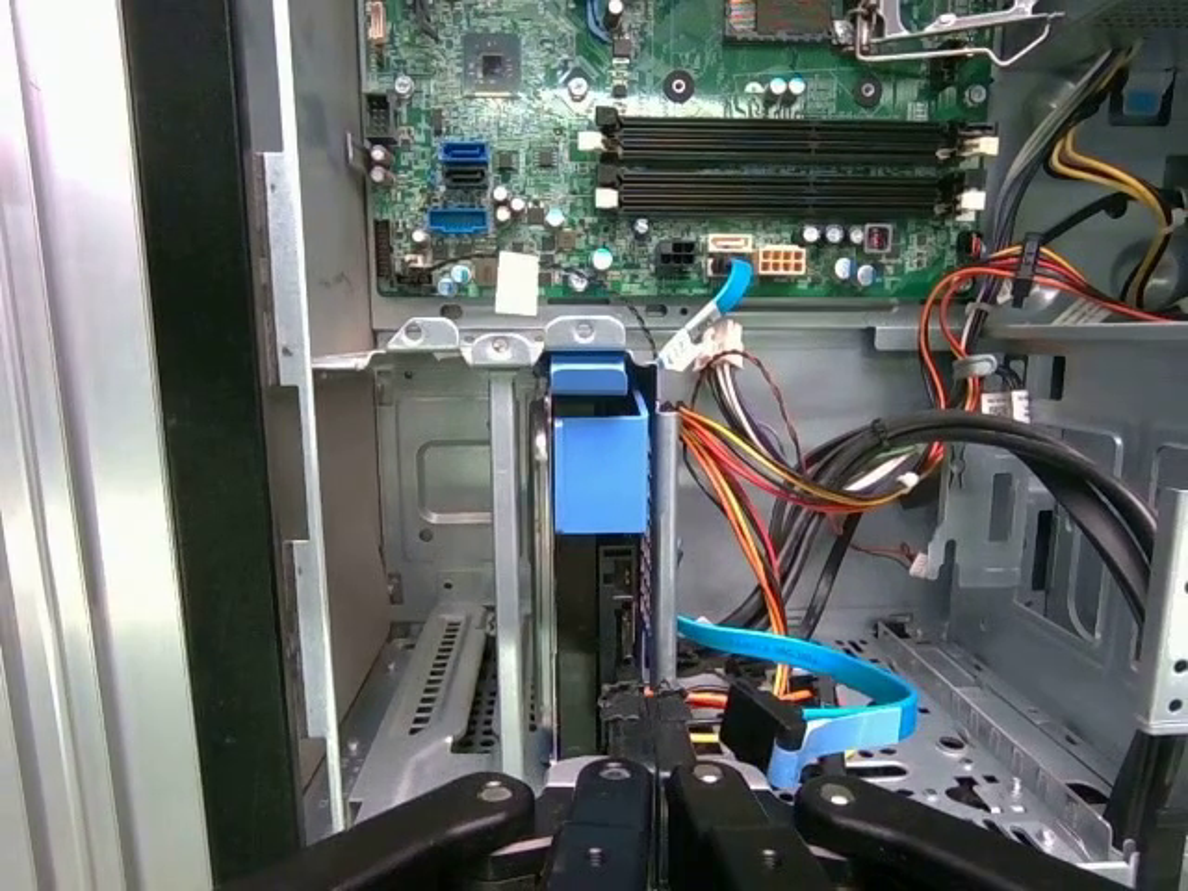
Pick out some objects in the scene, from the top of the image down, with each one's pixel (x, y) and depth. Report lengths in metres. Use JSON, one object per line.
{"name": "black cable bundle", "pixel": [1103, 73], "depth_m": 0.279}
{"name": "green motherboard", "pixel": [481, 117], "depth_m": 0.284}
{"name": "black ram slot", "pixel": [637, 140], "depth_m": 0.282}
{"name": "black ram slot", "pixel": [648, 192], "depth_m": 0.286}
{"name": "red and yellow wires", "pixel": [1053, 271], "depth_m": 0.266}
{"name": "blue plastic drive caddy", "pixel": [600, 463], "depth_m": 0.164}
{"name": "red and yellow wires", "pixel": [778, 479], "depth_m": 0.255}
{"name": "black cable bundle", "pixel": [1116, 522], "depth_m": 0.213}
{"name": "red and yellow wires", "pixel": [750, 533], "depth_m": 0.259}

